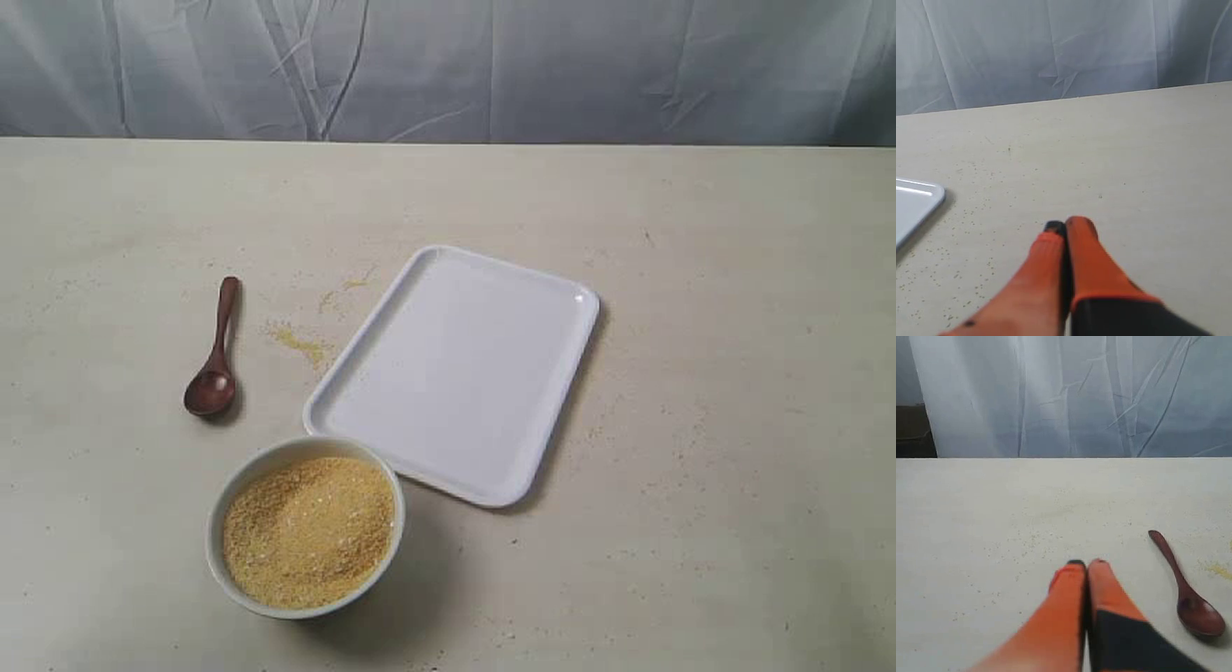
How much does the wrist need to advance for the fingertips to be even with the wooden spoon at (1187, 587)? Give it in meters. around 0.210 metres
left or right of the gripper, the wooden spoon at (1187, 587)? right
